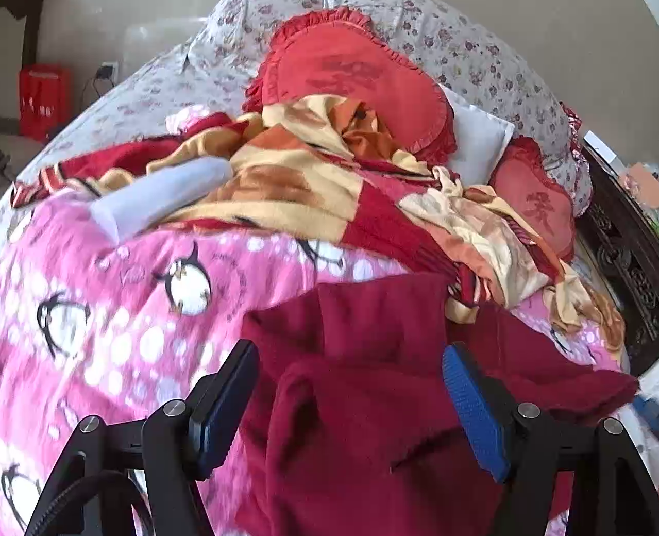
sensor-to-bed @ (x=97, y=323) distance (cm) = 18.5
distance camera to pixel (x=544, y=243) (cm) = 41.3
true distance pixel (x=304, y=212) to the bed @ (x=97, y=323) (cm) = 19.2
